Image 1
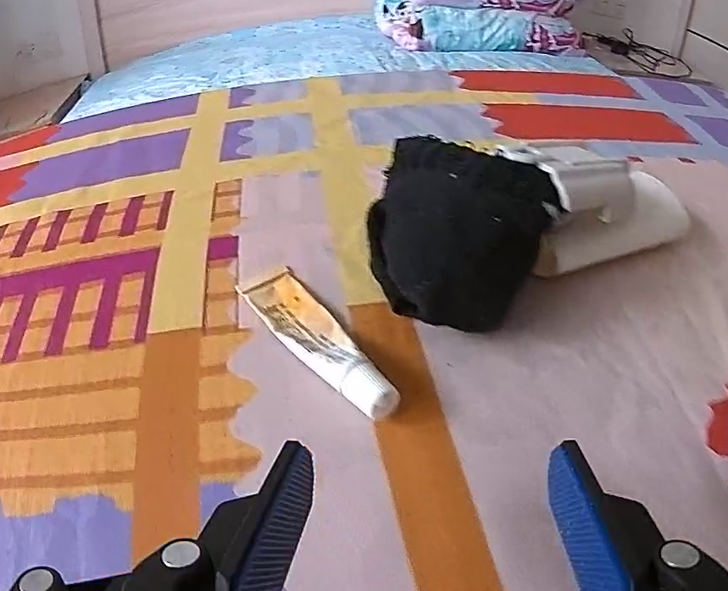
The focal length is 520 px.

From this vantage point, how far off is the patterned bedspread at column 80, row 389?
about 0.190 m
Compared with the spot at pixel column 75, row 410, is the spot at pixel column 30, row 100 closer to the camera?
no
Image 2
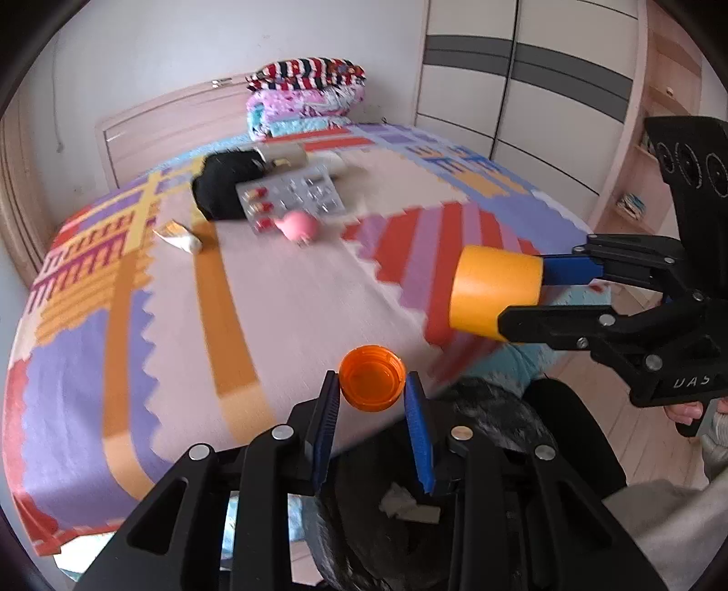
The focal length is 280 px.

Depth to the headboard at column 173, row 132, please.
about 1.155 m
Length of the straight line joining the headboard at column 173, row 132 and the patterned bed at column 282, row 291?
about 1.903 m
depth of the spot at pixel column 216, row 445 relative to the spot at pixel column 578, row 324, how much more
about 0.025 m
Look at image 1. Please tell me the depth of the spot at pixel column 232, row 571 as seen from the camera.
about 0.073 m
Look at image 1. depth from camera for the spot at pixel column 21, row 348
about 0.206 m
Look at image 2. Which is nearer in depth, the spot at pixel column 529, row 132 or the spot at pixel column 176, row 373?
the spot at pixel column 176, row 373
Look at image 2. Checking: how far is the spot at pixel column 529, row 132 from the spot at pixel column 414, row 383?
about 1.933 m
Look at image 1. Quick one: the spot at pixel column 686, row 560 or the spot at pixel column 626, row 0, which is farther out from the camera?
the spot at pixel column 626, row 0
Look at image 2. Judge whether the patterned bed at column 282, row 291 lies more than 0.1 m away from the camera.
yes
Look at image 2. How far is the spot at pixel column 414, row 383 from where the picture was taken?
about 0.109 m
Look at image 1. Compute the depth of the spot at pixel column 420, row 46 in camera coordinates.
about 1.375 m
